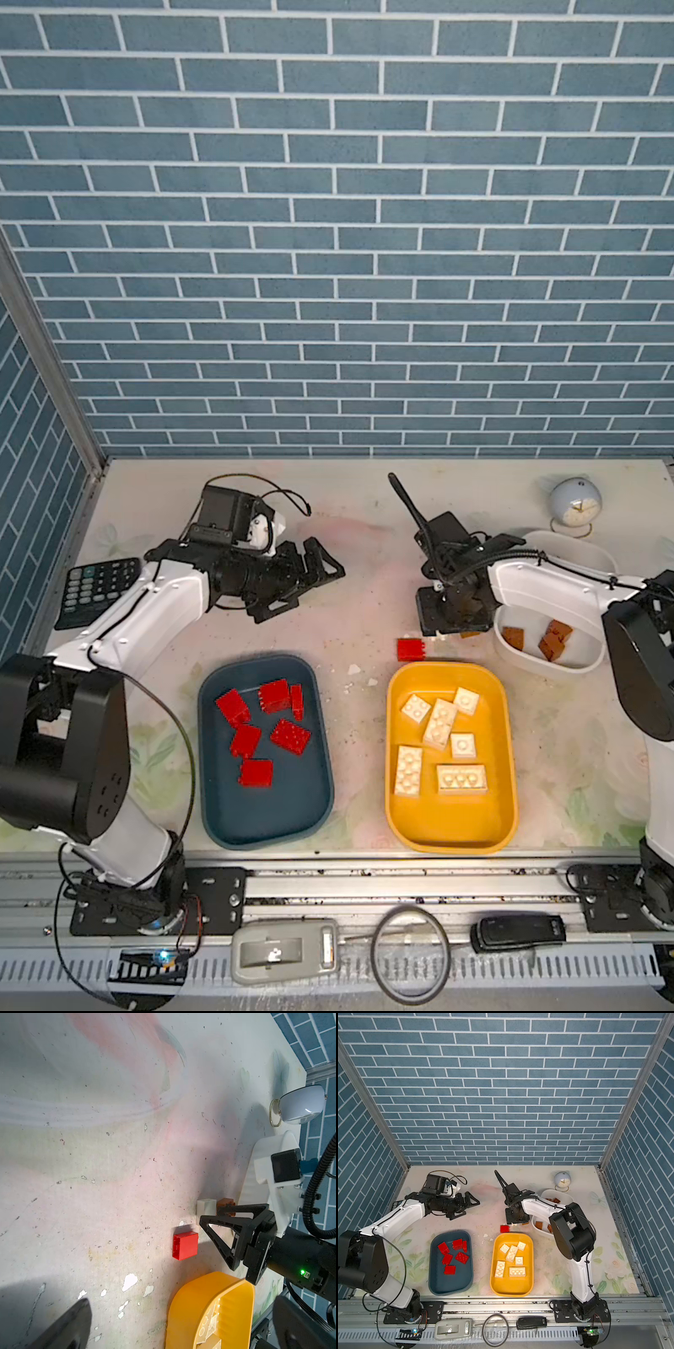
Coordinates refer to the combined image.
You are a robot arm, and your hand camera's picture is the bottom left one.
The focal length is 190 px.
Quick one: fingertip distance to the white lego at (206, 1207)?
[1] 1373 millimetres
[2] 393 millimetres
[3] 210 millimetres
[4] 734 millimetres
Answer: [3] 210 millimetres
